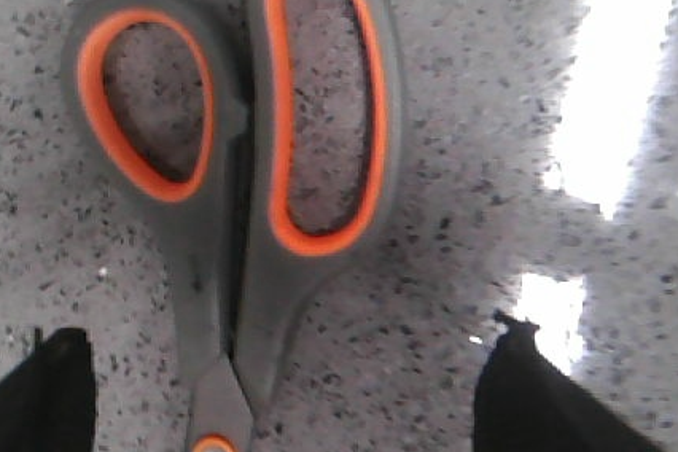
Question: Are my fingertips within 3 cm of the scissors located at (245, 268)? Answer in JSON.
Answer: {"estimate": false}

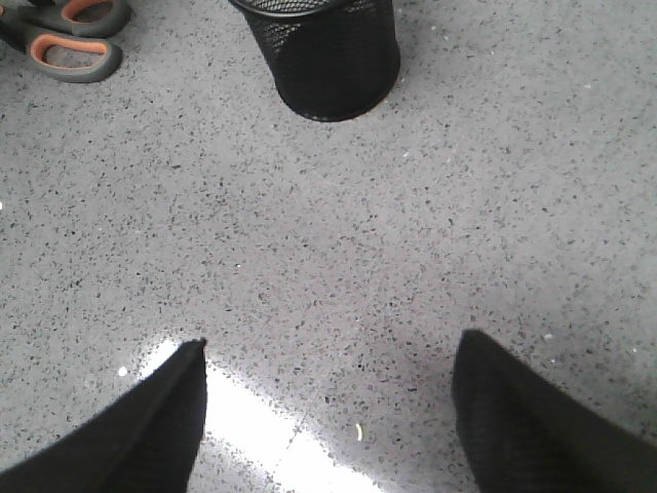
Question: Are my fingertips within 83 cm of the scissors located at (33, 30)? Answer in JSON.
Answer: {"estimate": true}

